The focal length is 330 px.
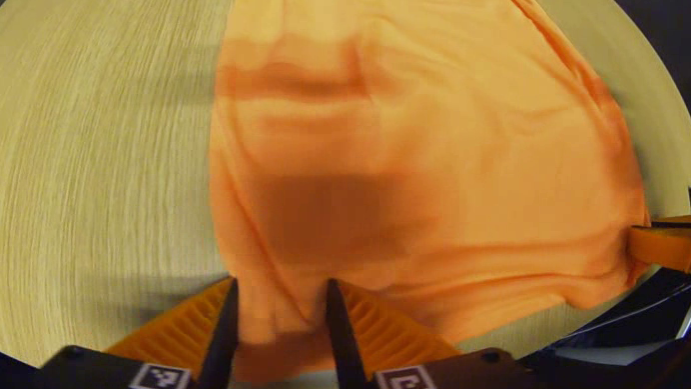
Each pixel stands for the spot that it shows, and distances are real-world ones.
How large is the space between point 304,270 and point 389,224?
0.052 metres

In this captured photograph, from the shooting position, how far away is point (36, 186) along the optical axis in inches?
5.34

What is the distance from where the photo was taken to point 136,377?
60 mm

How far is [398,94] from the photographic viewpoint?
189mm

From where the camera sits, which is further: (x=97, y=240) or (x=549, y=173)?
(x=549, y=173)

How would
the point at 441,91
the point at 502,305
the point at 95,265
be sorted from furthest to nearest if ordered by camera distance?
the point at 441,91, the point at 502,305, the point at 95,265

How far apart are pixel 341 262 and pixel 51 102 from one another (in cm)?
23.9

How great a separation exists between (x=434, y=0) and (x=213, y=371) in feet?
1.032

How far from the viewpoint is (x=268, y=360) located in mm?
143

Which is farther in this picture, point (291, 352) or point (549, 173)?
point (549, 173)

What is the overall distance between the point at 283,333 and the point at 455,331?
0.094m

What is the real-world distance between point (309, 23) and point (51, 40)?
241mm

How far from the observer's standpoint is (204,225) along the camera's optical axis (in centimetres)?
15.4

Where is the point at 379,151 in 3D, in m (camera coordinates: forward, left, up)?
(0.177, -0.020, 0.027)

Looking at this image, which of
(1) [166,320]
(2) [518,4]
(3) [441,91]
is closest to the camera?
(1) [166,320]

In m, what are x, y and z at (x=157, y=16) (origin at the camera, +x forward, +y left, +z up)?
(0.184, 0.145, 0.160)

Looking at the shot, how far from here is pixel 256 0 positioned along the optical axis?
0.642ft

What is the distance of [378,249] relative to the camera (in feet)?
0.537

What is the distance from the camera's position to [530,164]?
7.63 inches

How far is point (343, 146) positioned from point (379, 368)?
0.421ft

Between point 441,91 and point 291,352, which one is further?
point 441,91

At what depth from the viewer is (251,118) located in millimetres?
171

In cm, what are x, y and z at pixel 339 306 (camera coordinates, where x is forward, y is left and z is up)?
(13.2, 0.1, -5.6)
